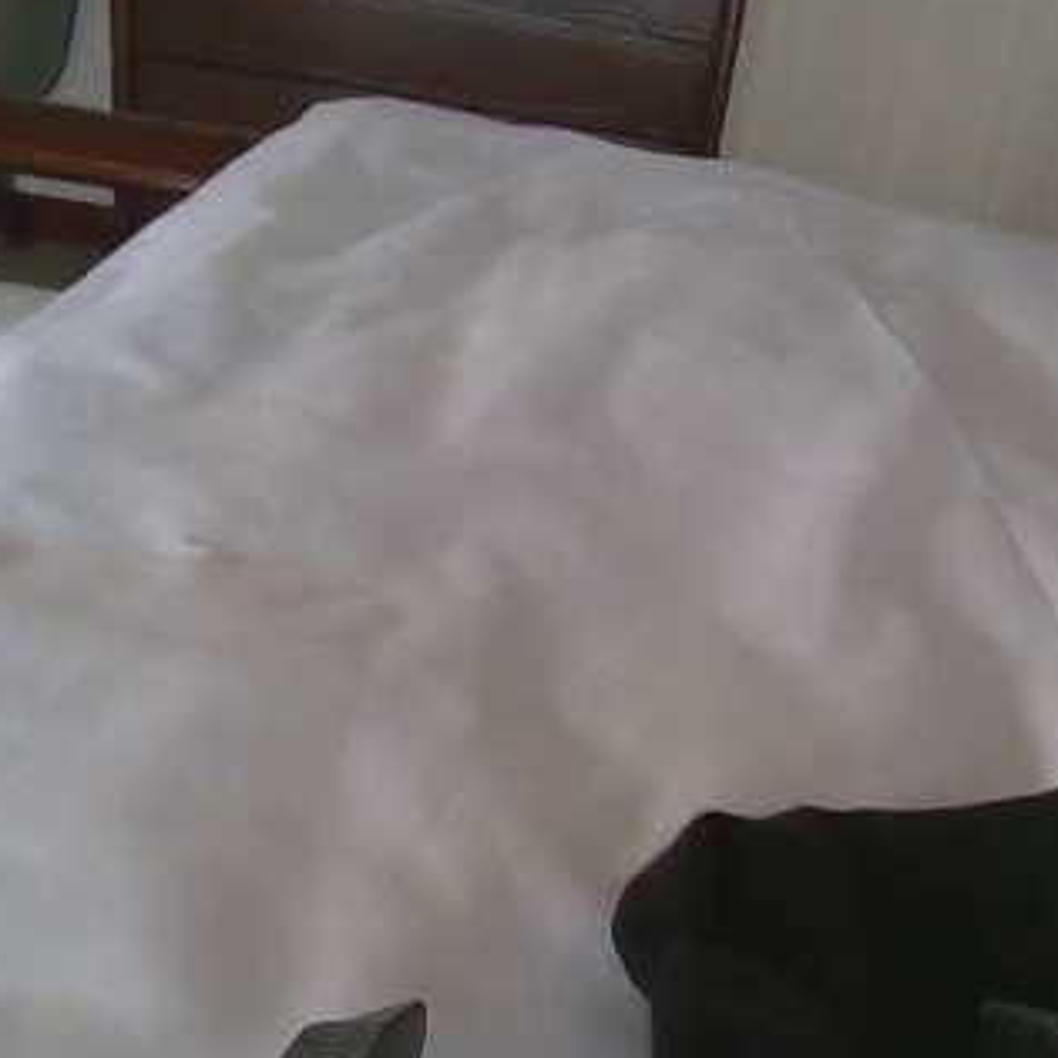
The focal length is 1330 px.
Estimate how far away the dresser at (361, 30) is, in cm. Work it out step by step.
True size ≈ 115.9 cm
Opposite edges: (112, 30), (740, 30)
Size in the image = 740 - 112 = 628 px
Distance = focal length × true size / size in the image = 1330 × 115.9 / 628 = 245.5 cm
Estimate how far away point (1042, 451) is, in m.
0.57
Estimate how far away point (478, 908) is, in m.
0.26
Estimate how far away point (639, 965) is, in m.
0.23
